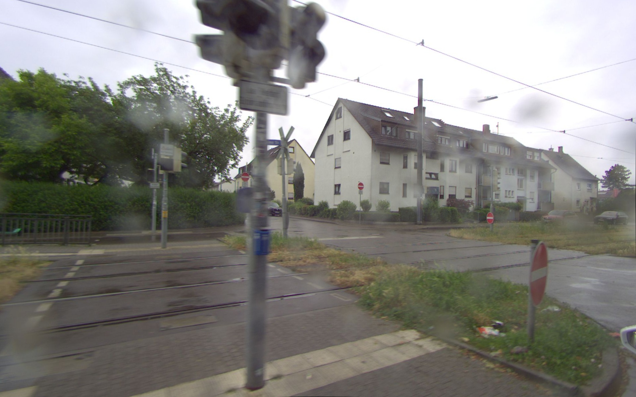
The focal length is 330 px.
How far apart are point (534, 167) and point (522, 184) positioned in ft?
11.4

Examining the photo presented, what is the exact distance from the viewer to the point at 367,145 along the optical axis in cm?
3086

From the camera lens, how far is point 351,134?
109 ft

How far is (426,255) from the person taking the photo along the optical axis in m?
9.65

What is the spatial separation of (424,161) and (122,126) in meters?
27.2

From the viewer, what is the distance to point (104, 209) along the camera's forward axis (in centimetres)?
1546

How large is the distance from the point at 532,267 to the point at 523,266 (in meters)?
0.10

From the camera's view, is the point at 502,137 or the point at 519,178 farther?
the point at 502,137

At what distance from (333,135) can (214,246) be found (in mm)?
27341

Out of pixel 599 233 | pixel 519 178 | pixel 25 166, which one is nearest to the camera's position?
pixel 25 166

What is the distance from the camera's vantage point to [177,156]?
34.5 feet

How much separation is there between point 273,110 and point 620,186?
47.4ft

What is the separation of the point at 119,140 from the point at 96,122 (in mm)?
1191

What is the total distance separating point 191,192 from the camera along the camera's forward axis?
703 inches

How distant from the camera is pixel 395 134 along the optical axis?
32.5 m

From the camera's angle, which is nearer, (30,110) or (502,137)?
(30,110)

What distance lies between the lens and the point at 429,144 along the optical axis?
34.0 metres

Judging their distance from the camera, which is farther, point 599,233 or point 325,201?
point 325,201

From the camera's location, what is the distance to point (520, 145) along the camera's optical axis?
1748 inches

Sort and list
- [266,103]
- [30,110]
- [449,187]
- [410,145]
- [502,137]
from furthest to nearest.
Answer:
[502,137], [449,187], [410,145], [30,110], [266,103]

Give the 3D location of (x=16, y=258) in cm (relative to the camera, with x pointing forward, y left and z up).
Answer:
(750, 700, -128)

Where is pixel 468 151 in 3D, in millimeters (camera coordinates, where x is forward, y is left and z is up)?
(36983, -16848, 5365)

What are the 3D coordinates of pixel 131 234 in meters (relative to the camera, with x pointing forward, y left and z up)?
(14.57, 8.44, -1.46)
